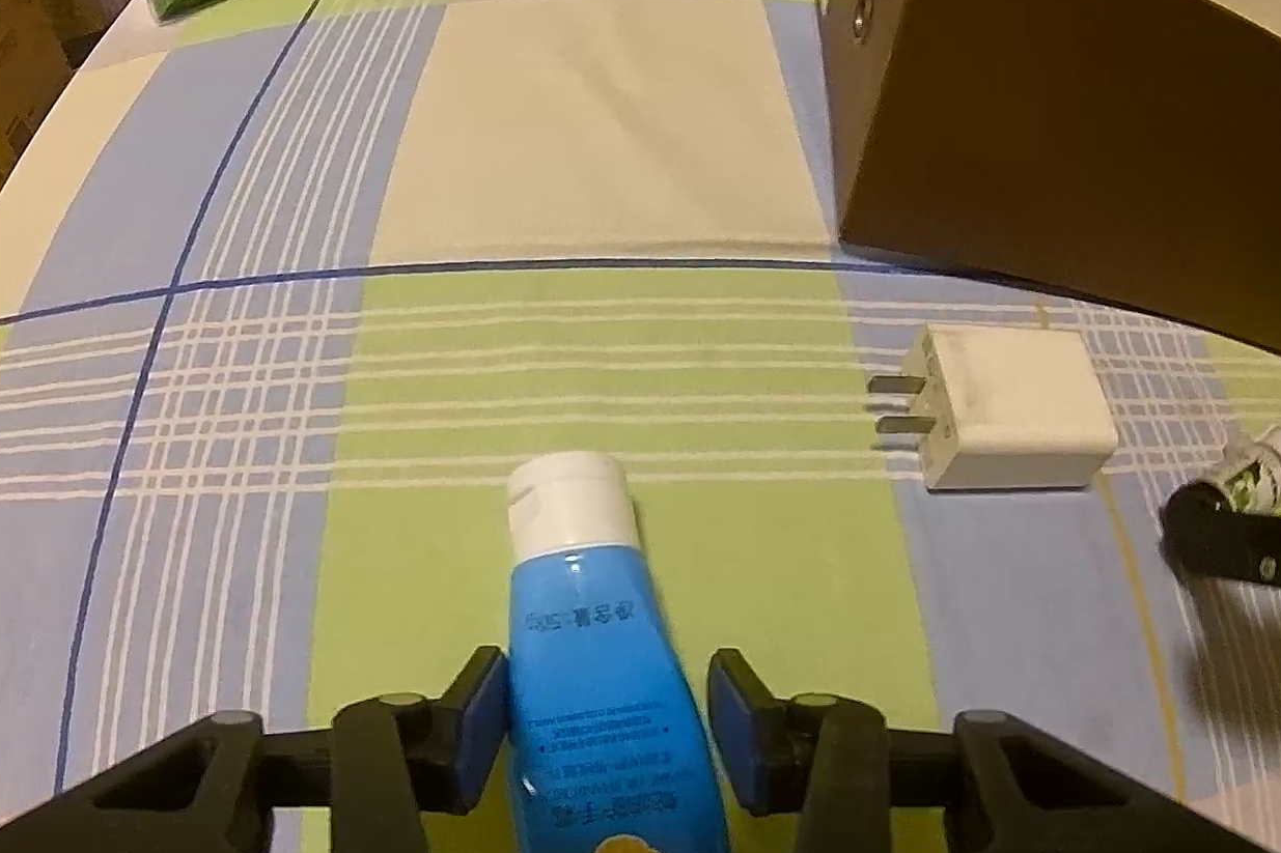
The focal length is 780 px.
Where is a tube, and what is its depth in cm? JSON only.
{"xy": [596, 651], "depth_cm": 14.3}
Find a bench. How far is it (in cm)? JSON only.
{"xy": [612, 112], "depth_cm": 26.2}
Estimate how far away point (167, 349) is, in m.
0.214
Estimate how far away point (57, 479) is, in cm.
19.3
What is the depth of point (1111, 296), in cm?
22.1
